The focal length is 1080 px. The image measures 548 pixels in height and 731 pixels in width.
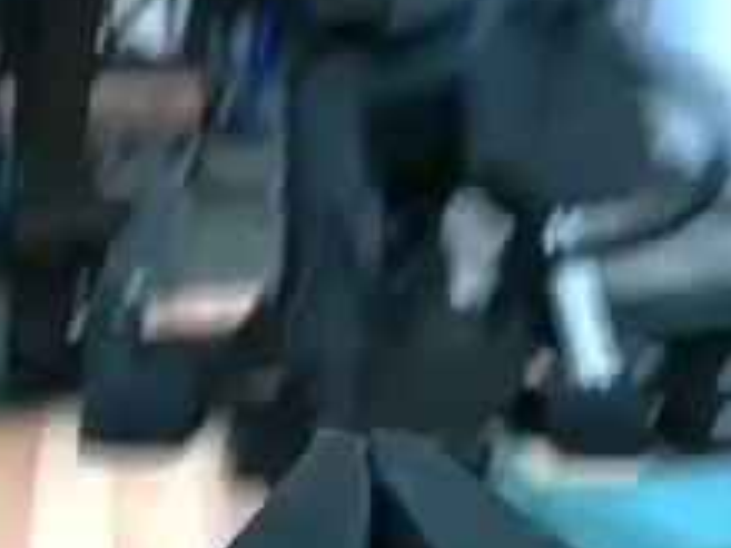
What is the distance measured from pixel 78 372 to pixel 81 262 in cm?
8.4

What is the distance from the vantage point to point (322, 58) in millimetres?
329

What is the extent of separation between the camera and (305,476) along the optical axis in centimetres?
8.8

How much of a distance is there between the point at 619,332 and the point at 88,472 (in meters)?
0.424

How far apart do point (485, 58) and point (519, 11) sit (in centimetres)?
1.9

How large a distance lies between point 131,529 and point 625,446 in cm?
32.8

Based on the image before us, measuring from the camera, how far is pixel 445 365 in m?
0.308

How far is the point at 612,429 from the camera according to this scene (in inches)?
14.99

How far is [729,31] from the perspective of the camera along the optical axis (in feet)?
15.266

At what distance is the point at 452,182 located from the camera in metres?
0.307

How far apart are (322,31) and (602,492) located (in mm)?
350

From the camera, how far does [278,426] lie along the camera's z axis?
1.155 feet

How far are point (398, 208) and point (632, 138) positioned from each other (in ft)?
0.229

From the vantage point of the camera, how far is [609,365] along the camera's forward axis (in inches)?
30.29

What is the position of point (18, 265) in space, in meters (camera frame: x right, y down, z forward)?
(-0.236, -0.006, 0.717)

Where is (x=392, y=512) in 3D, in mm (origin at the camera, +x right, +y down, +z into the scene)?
(2, 19, 85)

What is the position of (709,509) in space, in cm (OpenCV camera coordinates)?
(17.6, 12.2, 57.3)

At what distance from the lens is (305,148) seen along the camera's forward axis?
347 millimetres
